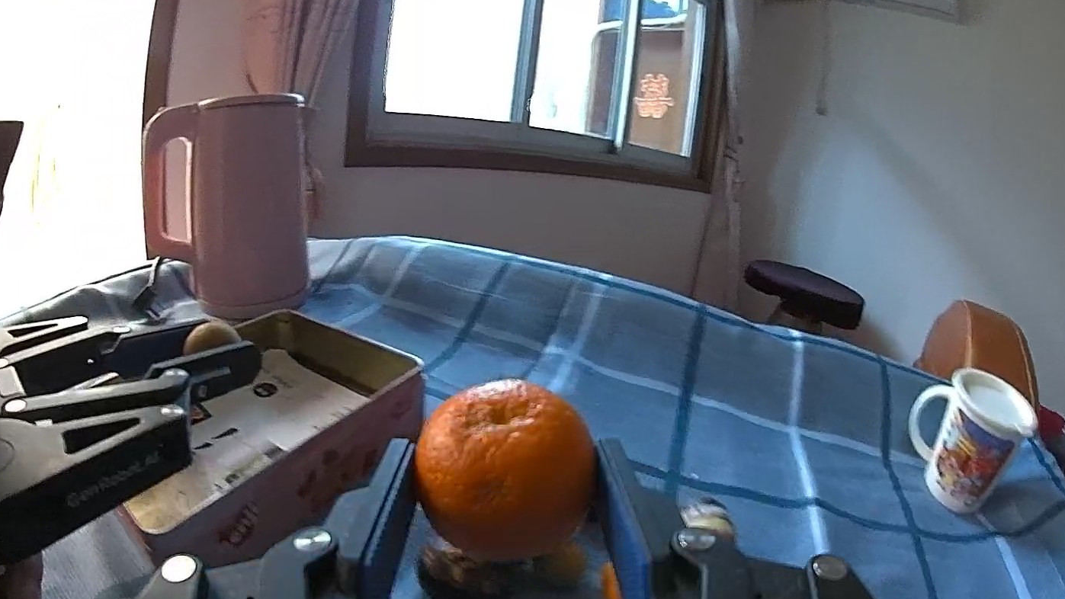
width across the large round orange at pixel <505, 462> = 4.2 centimeters
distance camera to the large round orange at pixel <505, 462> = 9.8 centimeters
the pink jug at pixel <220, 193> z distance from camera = 38.7 centimeters
